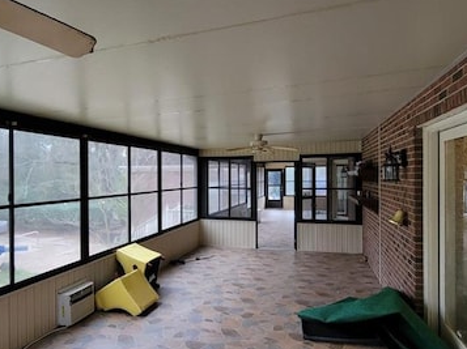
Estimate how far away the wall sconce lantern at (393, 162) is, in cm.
378.7
